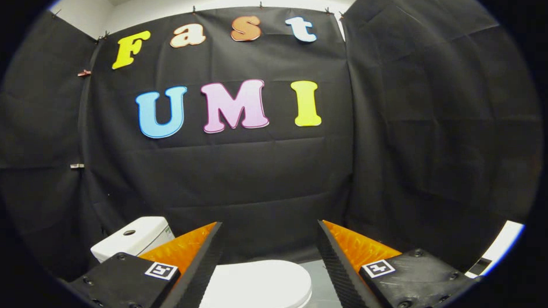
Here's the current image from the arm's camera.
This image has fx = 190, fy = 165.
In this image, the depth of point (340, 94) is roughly 117.3 cm.
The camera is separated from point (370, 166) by 103.3 cm.
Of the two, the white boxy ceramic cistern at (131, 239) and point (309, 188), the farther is point (309, 188).
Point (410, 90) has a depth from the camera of 75.3 cm.
